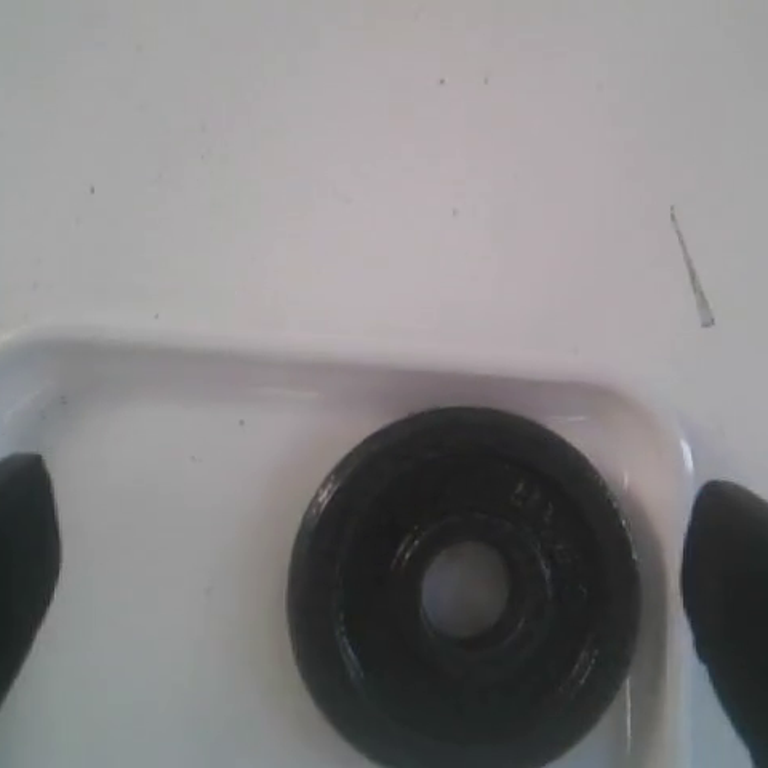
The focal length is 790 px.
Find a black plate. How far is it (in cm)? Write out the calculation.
Pixel: (359, 615)
Edge pixels: (288, 587), (637, 587)
Apparent span = 637 - 288 = 349 px
Actual span ≈ 9.4 cm
Distance from the camera = focal length × actual span / apparent span = 790 × 9.4 / 349 = 21.3 cm
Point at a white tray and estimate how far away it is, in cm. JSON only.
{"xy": [279, 357], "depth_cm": 22.2}
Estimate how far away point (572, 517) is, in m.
0.21
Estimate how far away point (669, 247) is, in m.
0.25
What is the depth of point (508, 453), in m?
0.21
